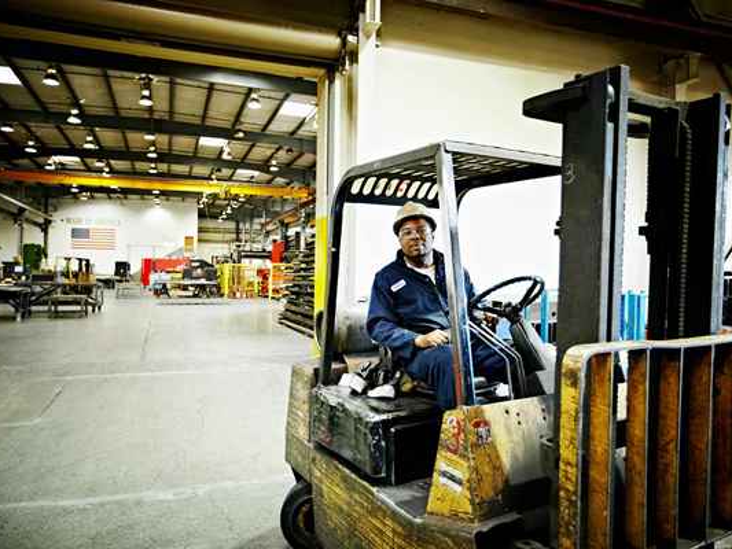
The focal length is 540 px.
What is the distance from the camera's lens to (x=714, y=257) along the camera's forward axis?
6.47 ft

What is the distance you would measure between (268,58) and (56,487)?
6.18 metres

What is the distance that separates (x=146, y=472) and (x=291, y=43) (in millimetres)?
5866

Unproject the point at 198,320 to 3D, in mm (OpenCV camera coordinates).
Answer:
(-4510, 1239, 14660)

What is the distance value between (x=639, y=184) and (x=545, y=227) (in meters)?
1.98

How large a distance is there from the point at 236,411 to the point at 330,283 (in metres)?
3.39

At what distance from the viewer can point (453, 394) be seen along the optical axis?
2.34m

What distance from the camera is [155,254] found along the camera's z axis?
3483 centimetres

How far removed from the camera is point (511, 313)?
104 inches

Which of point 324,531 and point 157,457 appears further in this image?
point 157,457

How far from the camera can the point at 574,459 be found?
4.95 feet

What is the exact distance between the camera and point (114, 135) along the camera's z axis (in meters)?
20.2

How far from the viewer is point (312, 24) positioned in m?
7.51

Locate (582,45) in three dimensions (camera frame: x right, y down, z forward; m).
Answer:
(3.58, -3.78, 8.86)

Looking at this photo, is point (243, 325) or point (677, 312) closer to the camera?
point (677, 312)

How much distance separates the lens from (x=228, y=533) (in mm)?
3125

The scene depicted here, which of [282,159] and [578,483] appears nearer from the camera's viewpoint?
[578,483]

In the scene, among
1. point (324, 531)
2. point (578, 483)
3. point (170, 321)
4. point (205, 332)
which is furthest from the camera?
point (170, 321)

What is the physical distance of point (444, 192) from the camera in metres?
2.02

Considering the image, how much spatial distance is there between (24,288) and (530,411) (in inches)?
603

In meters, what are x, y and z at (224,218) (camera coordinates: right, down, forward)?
(-11.53, -4.54, 44.35)

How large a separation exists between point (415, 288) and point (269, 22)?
582 centimetres

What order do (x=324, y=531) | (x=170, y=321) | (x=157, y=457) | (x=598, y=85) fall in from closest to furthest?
(x=598, y=85)
(x=324, y=531)
(x=157, y=457)
(x=170, y=321)
